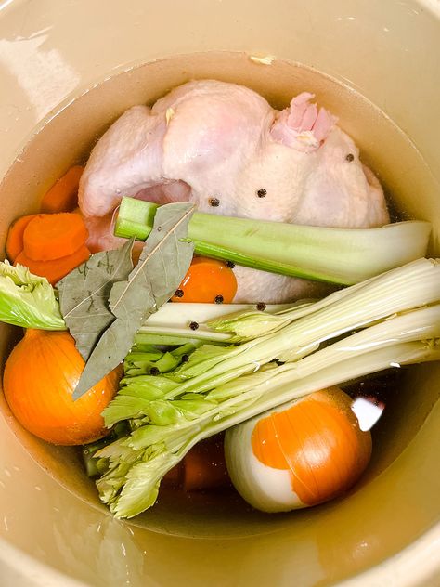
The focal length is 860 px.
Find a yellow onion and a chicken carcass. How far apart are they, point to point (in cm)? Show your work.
Yellow onion: pixel (299, 452), depth: about 46.3 cm
Chicken carcass: pixel (232, 169), depth: about 48.4 cm
Difference across the image: about 16.0 cm
Depth difference = 48.4 - 46.3 = 2.1 cm
Distance = sqrt(difference across the image^2 + depth difference^2) = sqrt(16.0^2 + 2.1^2) = 16.1 cm
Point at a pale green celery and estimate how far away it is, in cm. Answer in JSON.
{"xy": [291, 242], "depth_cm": 49.2}
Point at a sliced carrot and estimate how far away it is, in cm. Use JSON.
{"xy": [54, 265], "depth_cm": 50.9}
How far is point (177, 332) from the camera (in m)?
0.485
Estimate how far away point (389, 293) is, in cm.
47.8
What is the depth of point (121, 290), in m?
0.468
